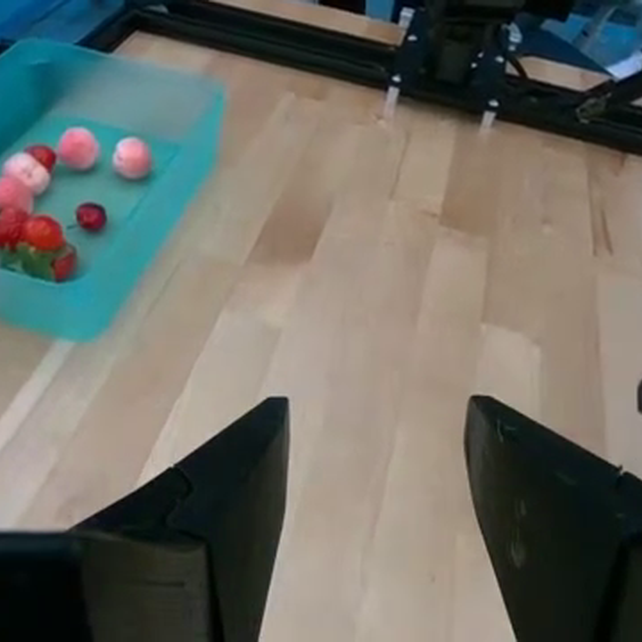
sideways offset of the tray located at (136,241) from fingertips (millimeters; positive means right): -144
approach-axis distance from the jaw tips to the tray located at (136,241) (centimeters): 29.8
